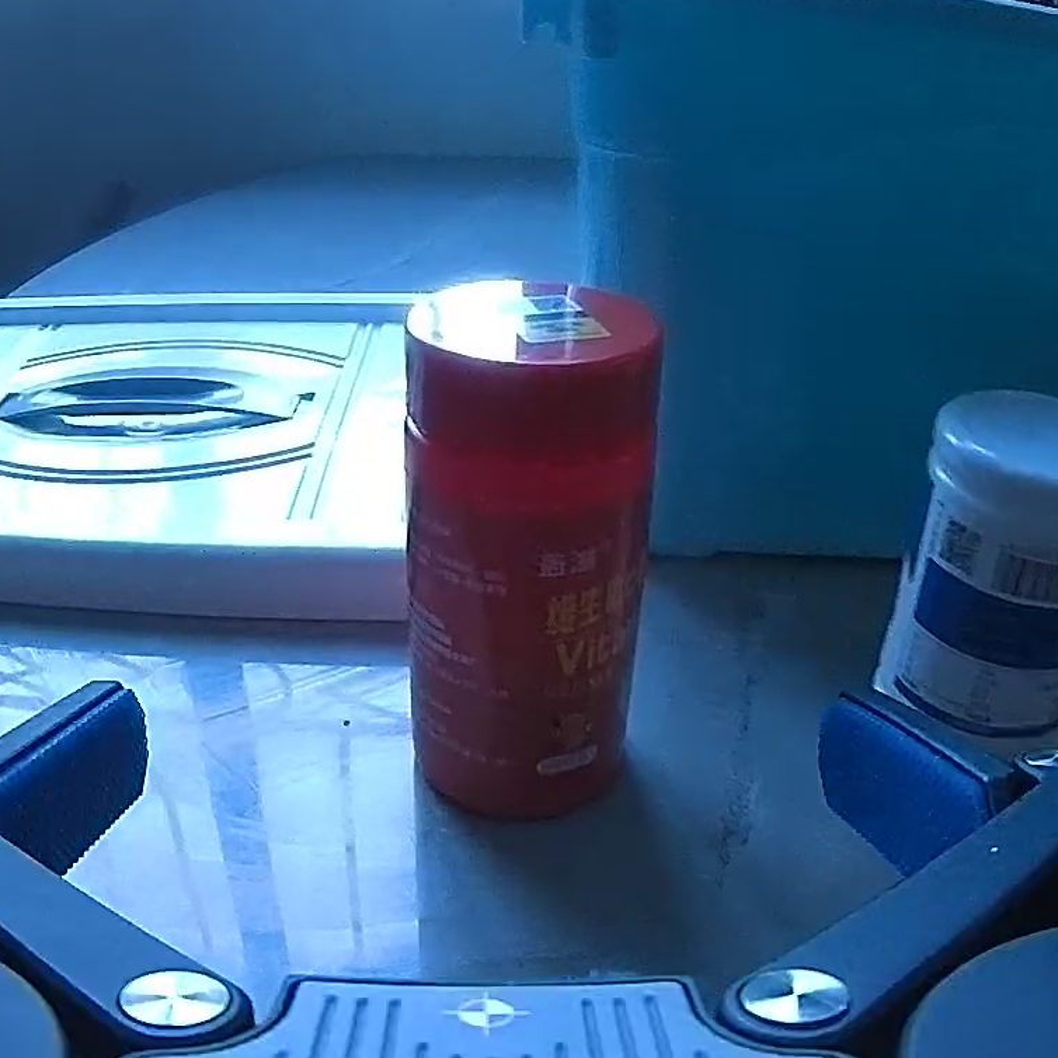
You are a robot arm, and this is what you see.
Question: Sweeping your eyes right to left across the picture, which one do you see second, the white bottle at (1016,560) or the red bottle at (525,553)?
Answer: The red bottle.

Question: In a swap of the white bottle at (1016,560) and the red bottle at (525,553), is the white bottle at (1016,560)'s trip across the image toward the left or right?
Answer: Left.

